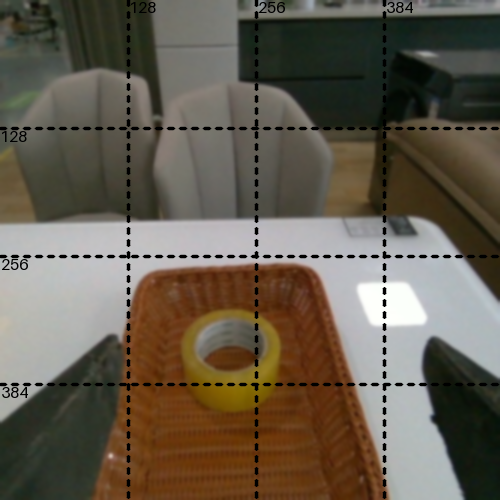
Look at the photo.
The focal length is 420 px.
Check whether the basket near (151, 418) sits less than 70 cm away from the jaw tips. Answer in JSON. {"answer": true}
